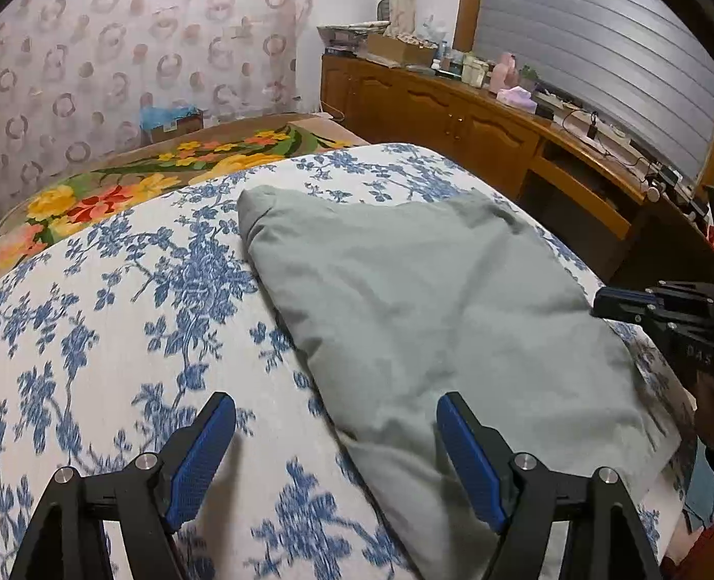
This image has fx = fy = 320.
Q: Say the depth of the blue-flowered sheet seen at <102, 342>. I need it in cm. Round it.
A: 13 cm
Q: Which has the larger depth value, the spot at <435, 74> or the spot at <347, 475>?
A: the spot at <435, 74>
Q: Depth-wise, the spot at <386, 113> or the spot at <89, 495>: which comes first?
A: the spot at <89, 495>
Q: depth from camera for the spot at <202, 65>
I need it in cm. Round it.
A: 126 cm
Q: Depth of the spot at <603, 265> from the viewer? I need it in cm. Round it.
A: 102 cm
Q: How far away from the viewer does the spot at <534, 468> sit? I need it in cm. Round it.
A: 7 cm
Q: The blue-flowered sheet seen at <102, 342> is how far from the spot at <534, 468>? I need it in cm. Round it.
A: 20 cm
Q: Distance from the spot at <202, 65> to the spot at <89, 495>? I need it in cm. Round it.
A: 193 cm
